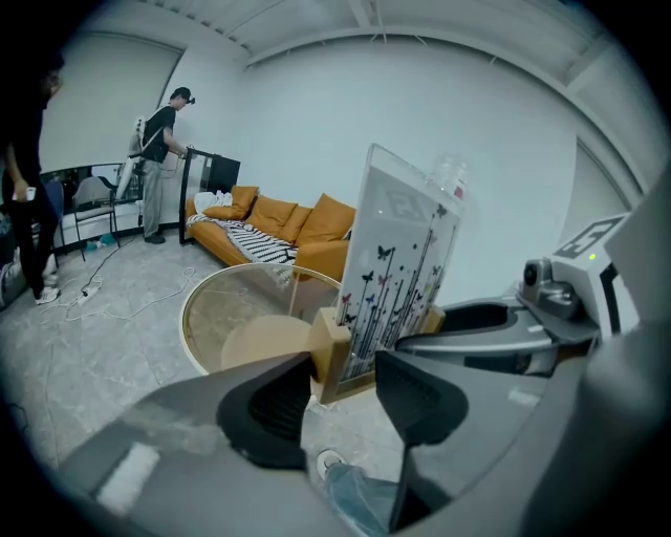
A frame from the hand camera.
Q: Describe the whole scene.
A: A gripper holds a clear panel with a butterfly design and wooden-looking base in a room with pale walls and a grey tiled floor. Behind it are a glass-topped table and an orange-brown sofa with cushions and a patterned throw. Two people stand on the left near some chairs, with cables lying on the floor.
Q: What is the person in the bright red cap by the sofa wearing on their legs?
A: Grey trousers; the cap is black, not red.
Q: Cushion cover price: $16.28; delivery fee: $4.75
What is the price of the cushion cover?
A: The cushion cover costs $16.28.
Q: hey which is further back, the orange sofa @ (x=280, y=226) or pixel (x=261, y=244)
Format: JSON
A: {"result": "orange sofa @ (x=280, y=226)"}
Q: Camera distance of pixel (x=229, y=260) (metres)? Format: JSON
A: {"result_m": 0.982}
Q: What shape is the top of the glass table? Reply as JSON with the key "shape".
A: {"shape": "round"}
